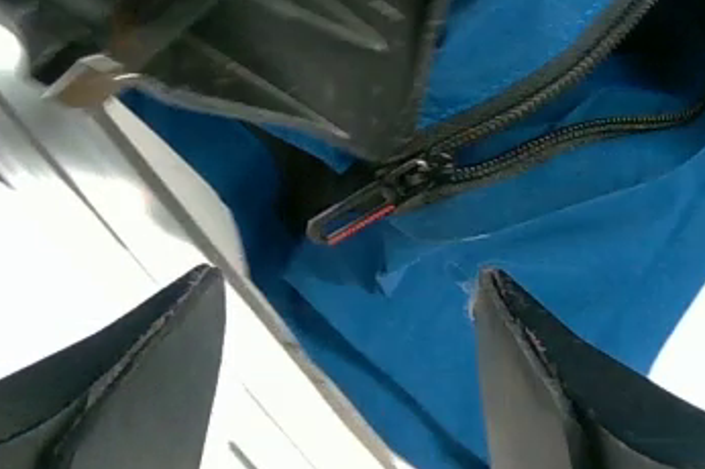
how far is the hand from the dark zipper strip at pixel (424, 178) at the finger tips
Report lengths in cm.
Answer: 4.9 cm.
